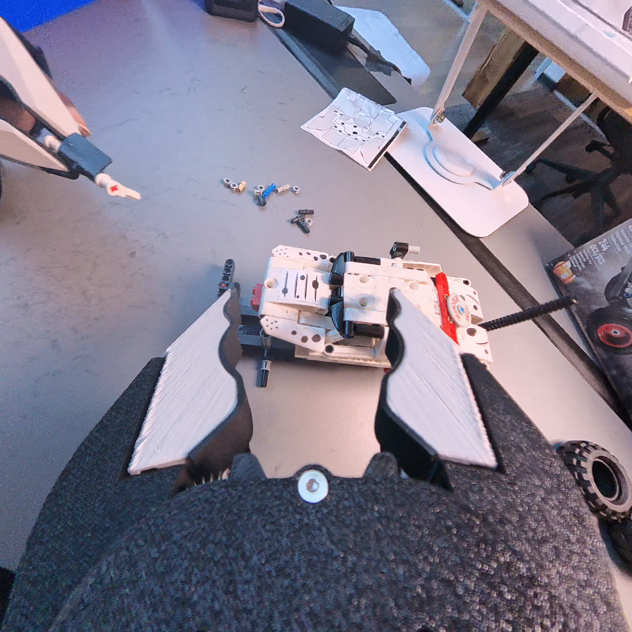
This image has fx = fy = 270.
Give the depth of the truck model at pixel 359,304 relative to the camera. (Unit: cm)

Estimated at 15.2 cm.

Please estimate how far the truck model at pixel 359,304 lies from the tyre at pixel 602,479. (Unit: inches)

Estimated: 10.8 in.

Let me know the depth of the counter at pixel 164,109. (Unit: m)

Approximately 0.293 m.

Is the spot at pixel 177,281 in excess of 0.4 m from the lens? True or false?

false

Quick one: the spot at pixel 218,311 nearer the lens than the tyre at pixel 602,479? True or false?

true

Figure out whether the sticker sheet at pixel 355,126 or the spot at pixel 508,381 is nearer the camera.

The spot at pixel 508,381 is nearer.

